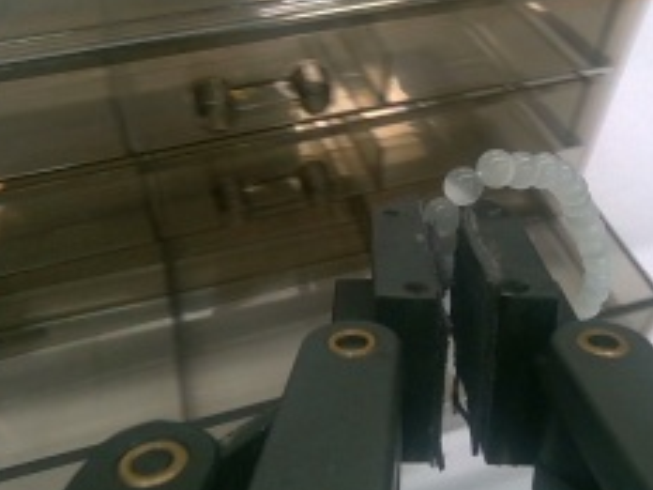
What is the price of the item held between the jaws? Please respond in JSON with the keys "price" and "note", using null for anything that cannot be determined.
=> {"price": null, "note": "The price cannot be determined from the photo."}
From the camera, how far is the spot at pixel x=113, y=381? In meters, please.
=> 0.202 m
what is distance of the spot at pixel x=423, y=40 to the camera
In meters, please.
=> 0.169 m
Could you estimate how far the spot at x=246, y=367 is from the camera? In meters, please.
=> 0.203 m
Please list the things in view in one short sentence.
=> The photo shows a dark gripper, a string of translucent whitish beads, and a transparent tiered drawer unit with a handle.
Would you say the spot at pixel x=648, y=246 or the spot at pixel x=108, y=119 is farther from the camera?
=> the spot at pixel x=648, y=246
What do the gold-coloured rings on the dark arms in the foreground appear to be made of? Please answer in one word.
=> Metal
